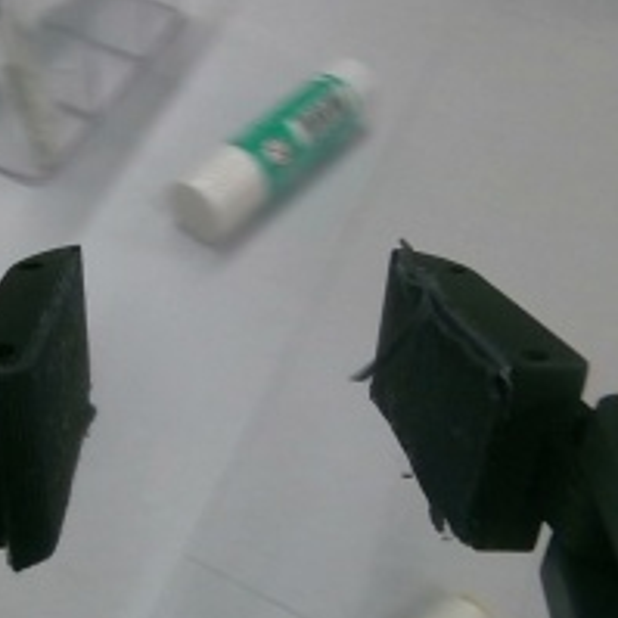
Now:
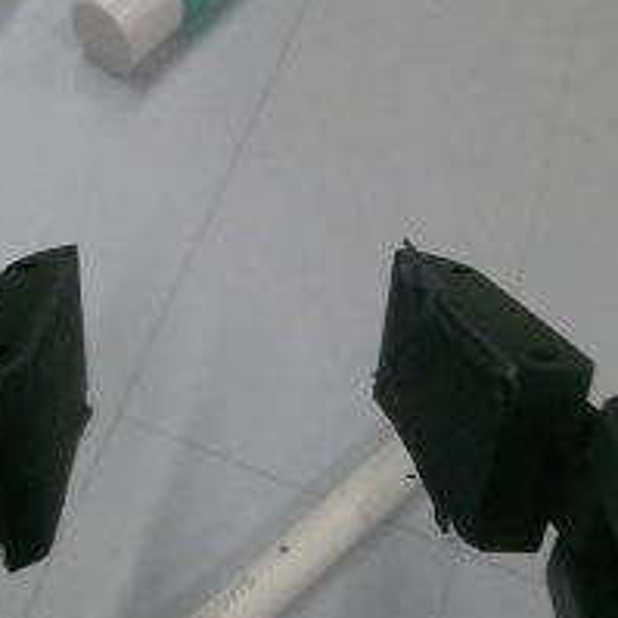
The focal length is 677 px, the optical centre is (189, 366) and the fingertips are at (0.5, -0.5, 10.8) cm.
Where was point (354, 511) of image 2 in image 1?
out of view
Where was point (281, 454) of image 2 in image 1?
[337, 609]
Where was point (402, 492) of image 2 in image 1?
out of view
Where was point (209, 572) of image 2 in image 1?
out of view
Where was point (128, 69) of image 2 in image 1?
[215, 237]
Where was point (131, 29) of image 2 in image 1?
[221, 201]
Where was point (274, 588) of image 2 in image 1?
out of view
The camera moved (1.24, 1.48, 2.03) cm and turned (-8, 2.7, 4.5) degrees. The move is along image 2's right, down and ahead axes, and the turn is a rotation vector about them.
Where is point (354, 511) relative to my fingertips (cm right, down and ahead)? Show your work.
Same point in image 1: out of view, so can't triangulate
Depth by eye ~ 17.1 cm
Right of the camera = (x - centre x) * depth / focal length = (354 - 189) * 17.1 / 677 = 4.2 cm
Down from the camera = (y - centre y) * depth / focal length = (511 - 366) * 17.1 / 677 = 3.7 cm
From the fingertips = (right, down, depth) - fingertips = (4.2, 3.7, 17.1) - (0.5, -0.5, 10.8) = (3.7, 4.2, 6.3) cm
Would the fingertips close on that exact spot? no
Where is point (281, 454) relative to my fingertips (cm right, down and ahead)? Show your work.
Same point in image 1: (337, 609)
Lens distortion: small
Corrected for the turn = (337, 609) rotated by (8, -2.7, -4.5) degrees = (313, 495)
Disparity in y = 495 - 454 = 41 px
Pixels from centre = 495 - 366 = 129 px
Depth = (focal length * move down - pixels from centre * move ahead) / disparity = (677 * 1.48 - 129 * 2.03) / 41 = (1001.96 - 261.87) / 41 = 740.09 / 41 = 18.1 cm
Right of the camera = (x - centre x) * depth / focal length = (281 - 189) * 18.1 / 677 = 2.5 cm
Down from the camera = (y - centre y) * depth / focal length = (454 - 366) * 18.1 / 677 = 2.4 cm
From the fingertips = (right, down, depth) - fingertips = (2.5, 2.4, 18.1) - (0.5, -0.5, 10.8) = (2.0, 2.9, 7.3) cm
Would the fingertips close on that exact spot? no
